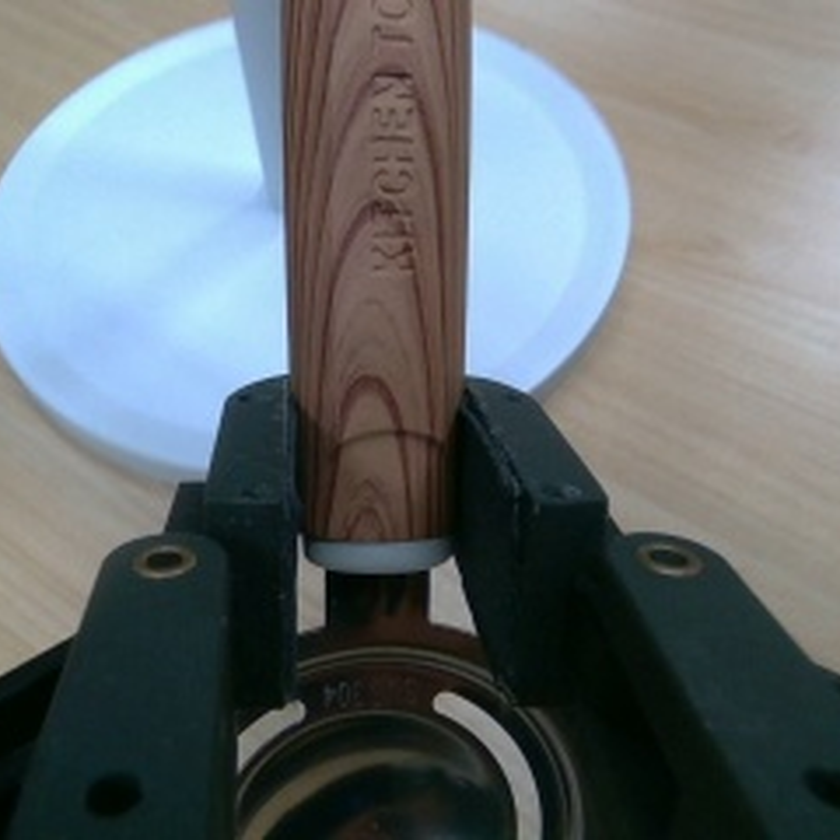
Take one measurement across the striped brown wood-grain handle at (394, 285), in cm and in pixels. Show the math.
Physical span: about 2.2 cm
Edge pixels: (292, 285), (463, 285)
Span in the image = 463 - 292 = 171 px
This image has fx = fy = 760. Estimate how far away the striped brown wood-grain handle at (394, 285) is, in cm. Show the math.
Distance = focal length * physical span / span in the image = 760 * 2.2 / 171 = 9.8 cm
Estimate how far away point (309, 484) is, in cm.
9.7
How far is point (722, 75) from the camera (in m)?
0.28
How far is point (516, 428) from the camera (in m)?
0.09
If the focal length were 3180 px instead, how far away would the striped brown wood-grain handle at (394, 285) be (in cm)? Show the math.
Distance = focal length * physical span / span in the image = 3180 * 2.2 / 171 = 40.9 cm
